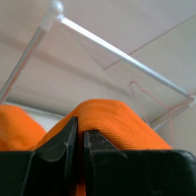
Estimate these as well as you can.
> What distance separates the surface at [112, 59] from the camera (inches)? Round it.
It's about 29 inches away.
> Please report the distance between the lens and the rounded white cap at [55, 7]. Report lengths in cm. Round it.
Its depth is about 37 centimetres.
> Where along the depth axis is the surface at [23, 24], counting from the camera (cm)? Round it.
I'd estimate 54 centimetres.
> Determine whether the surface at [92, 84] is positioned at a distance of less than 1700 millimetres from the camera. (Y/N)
Y
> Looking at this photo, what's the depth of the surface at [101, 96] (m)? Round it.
Looks like 0.89 metres.
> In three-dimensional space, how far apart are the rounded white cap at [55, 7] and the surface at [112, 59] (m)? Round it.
Straight line: 0.40 metres.
